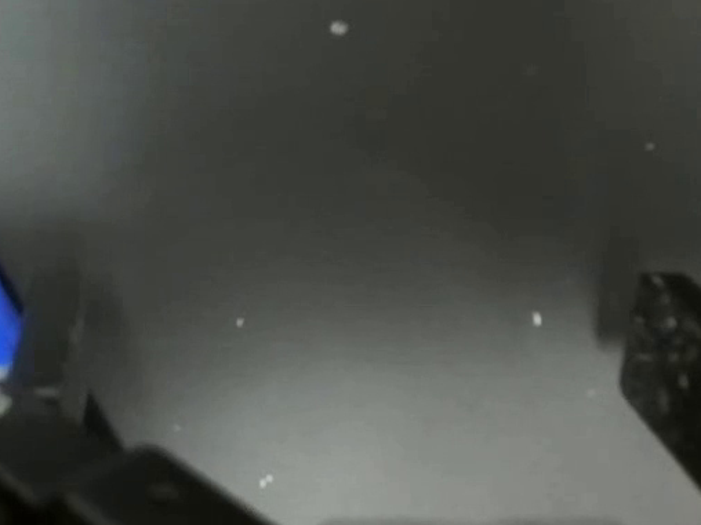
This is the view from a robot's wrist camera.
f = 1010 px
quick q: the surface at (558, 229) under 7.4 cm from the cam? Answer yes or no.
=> No.
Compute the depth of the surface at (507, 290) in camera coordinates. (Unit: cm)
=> 17.9 cm.
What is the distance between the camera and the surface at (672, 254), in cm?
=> 18.2 cm.
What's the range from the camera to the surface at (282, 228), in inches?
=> 6.7 in.
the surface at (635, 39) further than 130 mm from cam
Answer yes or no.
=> Yes.
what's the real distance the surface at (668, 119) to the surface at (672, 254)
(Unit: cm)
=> 2.3 cm.
